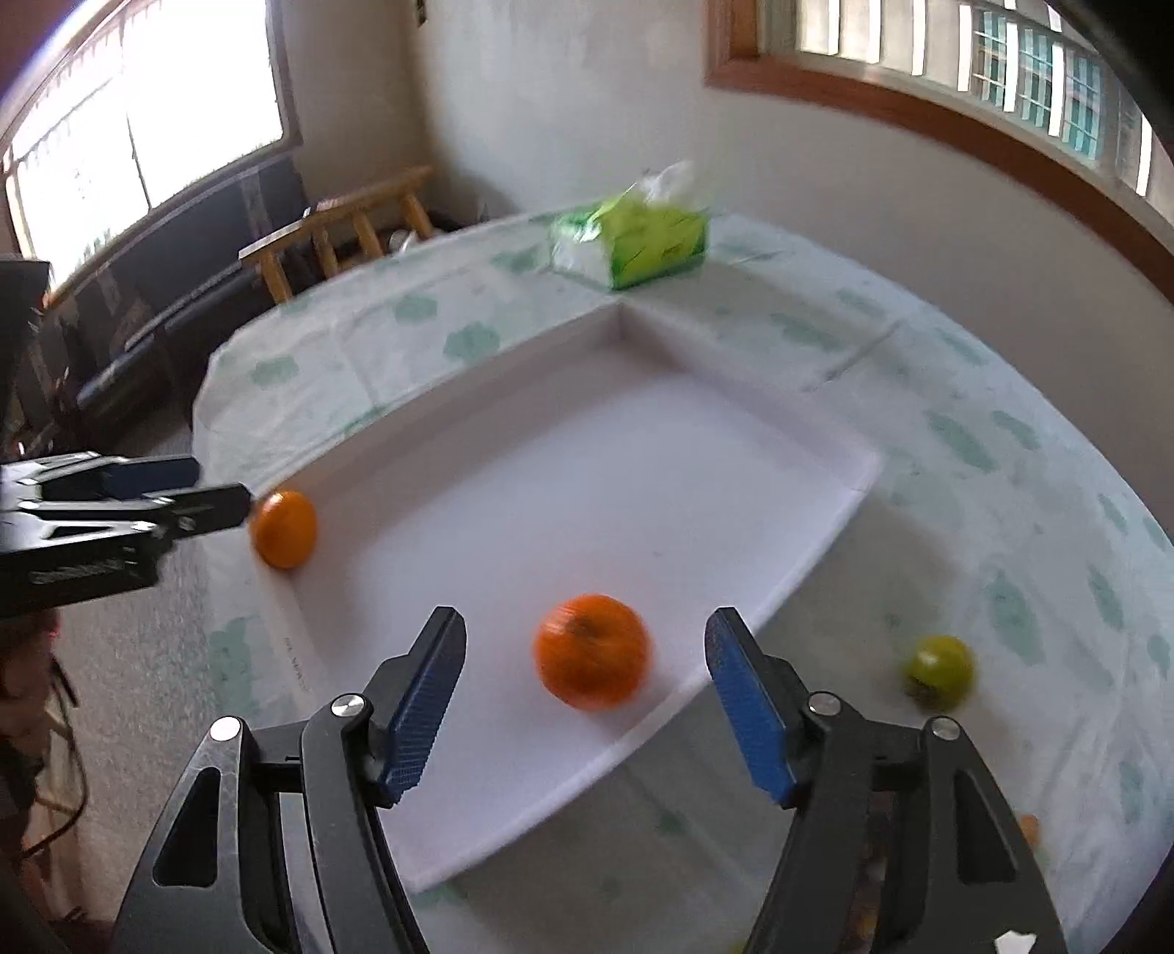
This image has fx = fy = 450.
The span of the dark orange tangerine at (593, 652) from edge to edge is four centimetres.
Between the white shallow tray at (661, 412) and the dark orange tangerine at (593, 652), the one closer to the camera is the dark orange tangerine.
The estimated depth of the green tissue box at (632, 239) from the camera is thirty-five centimetres.
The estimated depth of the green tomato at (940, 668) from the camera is thirteen centimetres.
